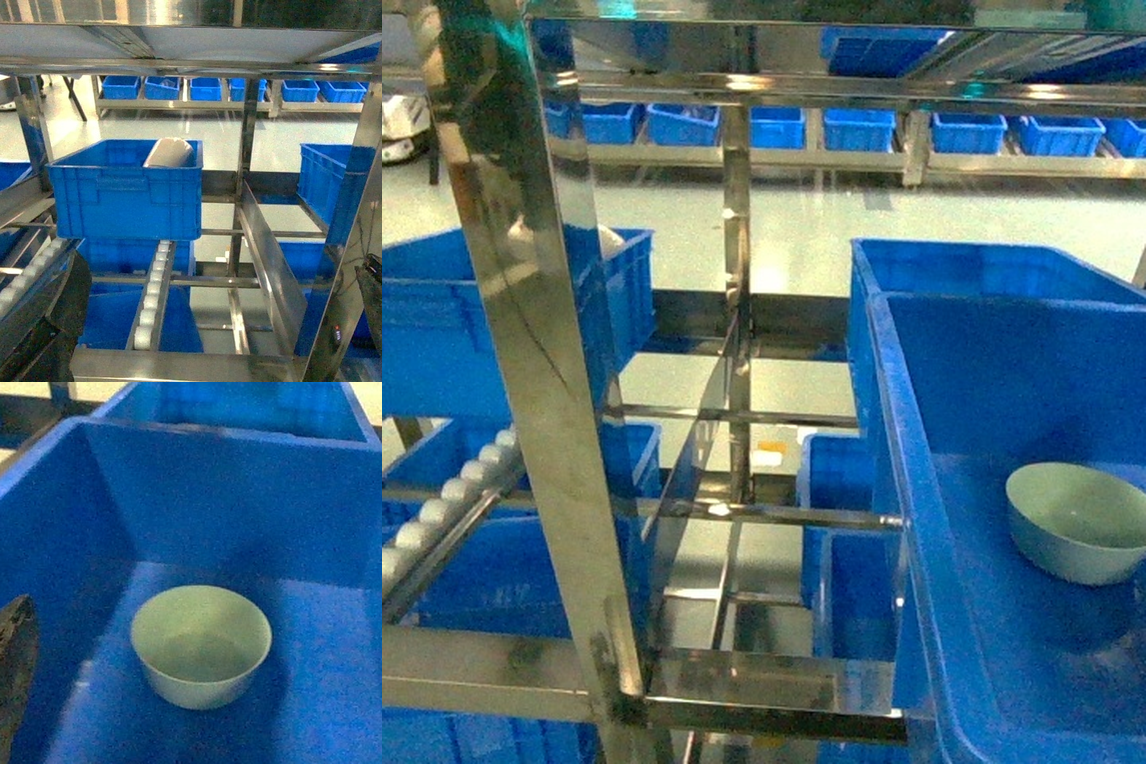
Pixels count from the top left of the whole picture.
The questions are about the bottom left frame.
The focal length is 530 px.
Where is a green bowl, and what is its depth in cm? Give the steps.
Position in the image: (201, 645)
Edges: (154, 596), (246, 688)
Apparent size = sqrt((246 - 154)^2 + (688 - 596)^2) = 130 px
Physical size: about 11.8 cm
Distance from the camera = focal length * physical size / apparent size = 530 * 11.8 / 130 = 48.1 cm
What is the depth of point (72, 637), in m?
0.504
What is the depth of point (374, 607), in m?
0.531
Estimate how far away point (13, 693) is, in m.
0.090
